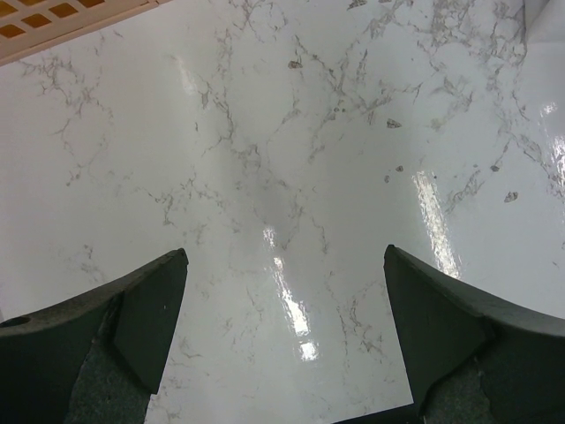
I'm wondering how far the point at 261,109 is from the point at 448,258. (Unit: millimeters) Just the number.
182

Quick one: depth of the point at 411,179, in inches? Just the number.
10.2

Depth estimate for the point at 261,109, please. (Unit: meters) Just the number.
0.261

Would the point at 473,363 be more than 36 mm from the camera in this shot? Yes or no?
Yes

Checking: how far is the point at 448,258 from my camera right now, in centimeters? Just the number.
26.4

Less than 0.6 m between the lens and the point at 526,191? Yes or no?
Yes

